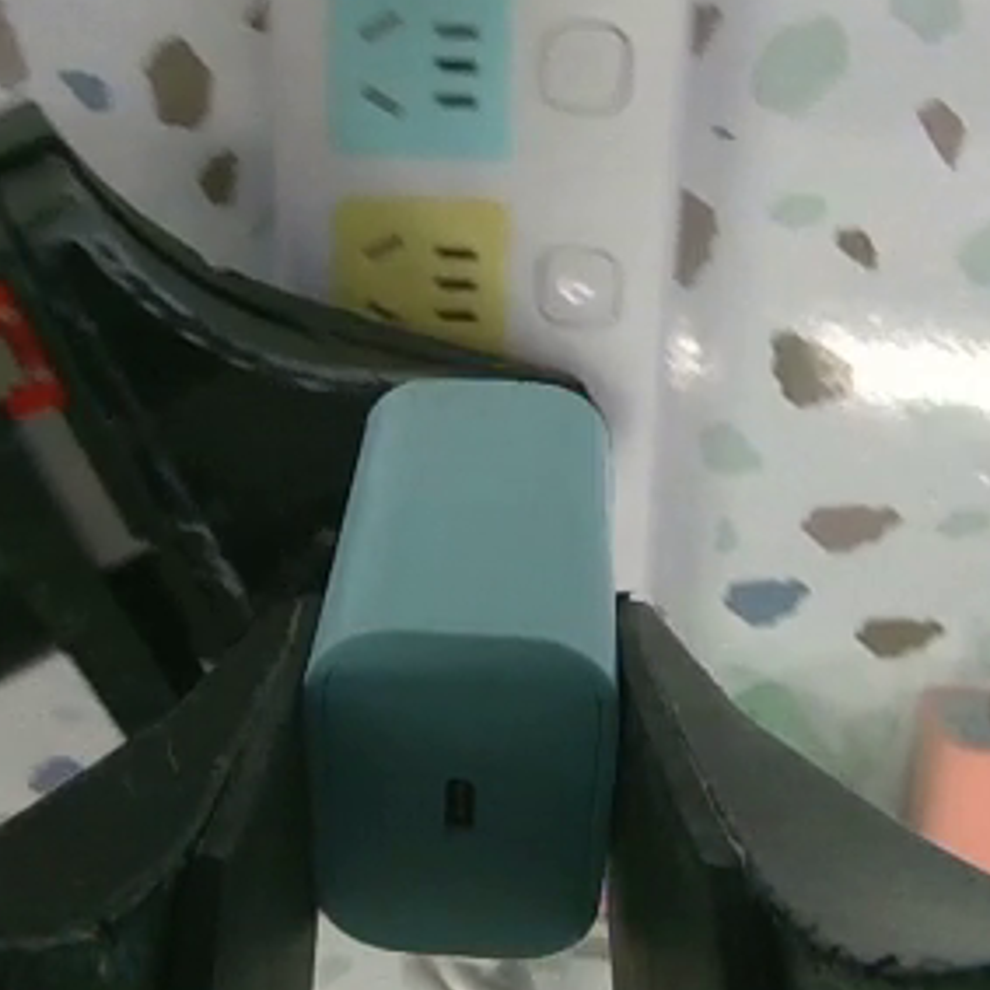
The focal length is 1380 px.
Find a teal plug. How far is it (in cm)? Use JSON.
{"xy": [460, 708], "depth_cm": 11.8}
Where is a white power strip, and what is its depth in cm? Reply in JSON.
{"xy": [474, 113], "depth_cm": 25.7}
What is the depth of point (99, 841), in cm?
8.4
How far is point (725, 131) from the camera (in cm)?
28.2
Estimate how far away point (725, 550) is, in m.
0.318
